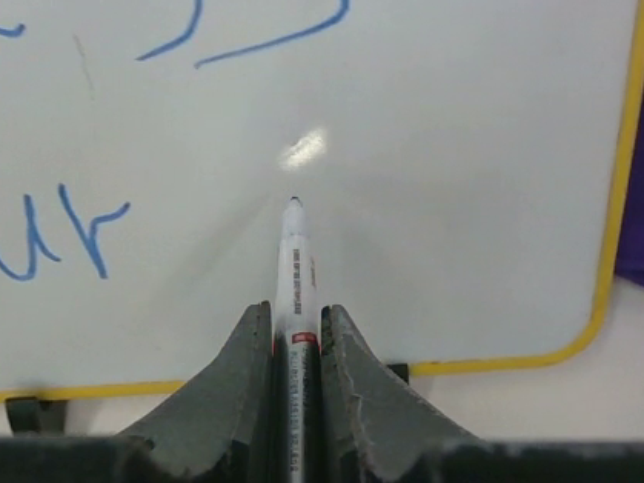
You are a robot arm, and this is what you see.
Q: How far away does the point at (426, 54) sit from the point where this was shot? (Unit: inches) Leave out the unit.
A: 9.6
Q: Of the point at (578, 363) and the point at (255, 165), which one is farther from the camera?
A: point at (578, 363)
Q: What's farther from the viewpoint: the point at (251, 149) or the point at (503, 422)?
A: point at (503, 422)
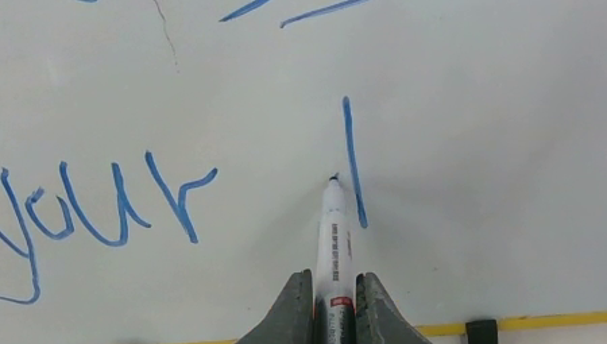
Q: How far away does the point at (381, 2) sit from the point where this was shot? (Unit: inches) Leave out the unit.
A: 7.8
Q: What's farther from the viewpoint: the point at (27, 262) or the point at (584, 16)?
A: point at (27, 262)
